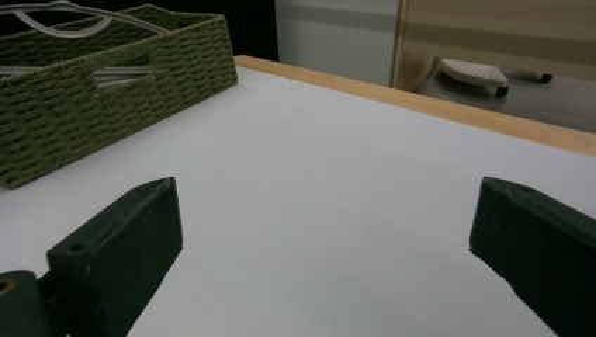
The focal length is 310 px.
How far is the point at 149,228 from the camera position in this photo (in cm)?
7.4

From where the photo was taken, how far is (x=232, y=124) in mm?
459

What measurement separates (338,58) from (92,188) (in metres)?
1.457

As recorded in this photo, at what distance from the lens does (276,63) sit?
659 mm

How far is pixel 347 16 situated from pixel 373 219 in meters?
1.415

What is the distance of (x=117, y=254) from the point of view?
6.3 centimetres

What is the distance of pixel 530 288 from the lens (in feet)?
0.248

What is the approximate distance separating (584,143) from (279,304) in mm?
413

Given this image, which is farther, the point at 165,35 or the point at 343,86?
the point at 343,86

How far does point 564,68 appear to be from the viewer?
1119mm

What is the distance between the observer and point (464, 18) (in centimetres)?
122.6

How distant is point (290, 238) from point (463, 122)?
308mm

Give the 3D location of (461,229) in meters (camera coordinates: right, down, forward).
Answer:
(0.151, 0.055, 0.278)

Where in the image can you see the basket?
(120,77)

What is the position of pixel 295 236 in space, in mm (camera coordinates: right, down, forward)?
(-1, 63, 286)

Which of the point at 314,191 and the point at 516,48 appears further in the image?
the point at 516,48

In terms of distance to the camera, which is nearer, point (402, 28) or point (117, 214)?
point (117, 214)

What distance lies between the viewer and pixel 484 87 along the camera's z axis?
1715 mm
